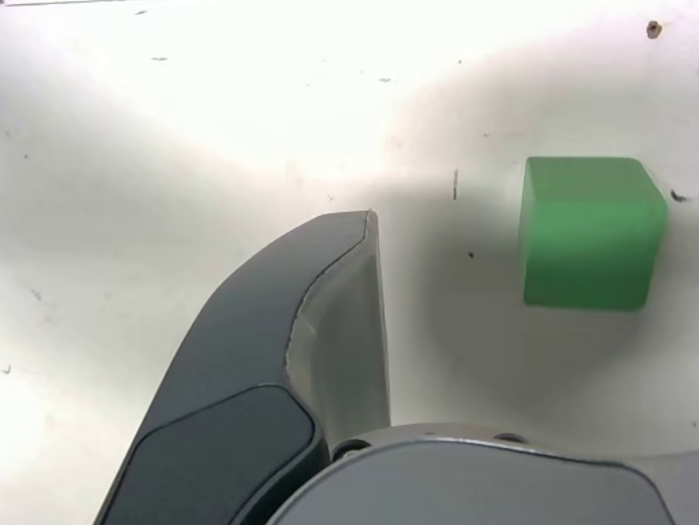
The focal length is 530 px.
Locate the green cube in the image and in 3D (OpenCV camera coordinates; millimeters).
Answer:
(590, 231), at (74, -10, 159)

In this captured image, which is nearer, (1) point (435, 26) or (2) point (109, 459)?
(1) point (435, 26)

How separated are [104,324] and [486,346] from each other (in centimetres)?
20.2

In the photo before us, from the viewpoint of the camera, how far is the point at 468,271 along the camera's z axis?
22.4 centimetres

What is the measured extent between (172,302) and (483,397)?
0.164 meters

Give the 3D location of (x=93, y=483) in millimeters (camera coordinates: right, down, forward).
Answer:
(-182, 158, 380)

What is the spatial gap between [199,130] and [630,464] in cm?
20.0

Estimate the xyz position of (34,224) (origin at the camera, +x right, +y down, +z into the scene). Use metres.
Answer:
(-0.154, -0.018, 0.262)

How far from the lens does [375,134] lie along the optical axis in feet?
0.662

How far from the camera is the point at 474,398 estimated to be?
0.262 m

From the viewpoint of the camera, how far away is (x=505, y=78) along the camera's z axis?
0.594ft

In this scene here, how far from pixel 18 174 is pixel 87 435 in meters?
0.185

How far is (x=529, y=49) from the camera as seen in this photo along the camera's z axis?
0.175 metres

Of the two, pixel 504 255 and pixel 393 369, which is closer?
pixel 504 255

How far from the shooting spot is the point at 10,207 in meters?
0.260

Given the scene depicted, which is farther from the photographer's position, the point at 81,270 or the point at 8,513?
the point at 8,513

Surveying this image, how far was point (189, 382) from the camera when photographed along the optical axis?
0.259 ft

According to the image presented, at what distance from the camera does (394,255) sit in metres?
0.228
